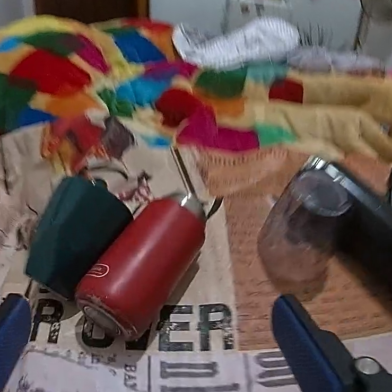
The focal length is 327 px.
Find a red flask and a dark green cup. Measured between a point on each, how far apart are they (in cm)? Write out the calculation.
Red flask: pixel (145, 261), depth: about 23.3 cm
Dark green cup: pixel (76, 234), depth: about 24.5 cm
Gap in the image plane: about 5.6 cm
Depth gap = 24.5 - 23.3 = 1.2 cm
Straight-line distance = sqrt(gap in the image plane^2 + depth gap^2) = sqrt(5.6^2 + 1.2^2) = 5.7 cm
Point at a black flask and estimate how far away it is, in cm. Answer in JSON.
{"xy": [389, 245], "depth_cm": 23.5}
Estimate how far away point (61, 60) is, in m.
0.643
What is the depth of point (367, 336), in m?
0.226
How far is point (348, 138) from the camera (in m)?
0.566
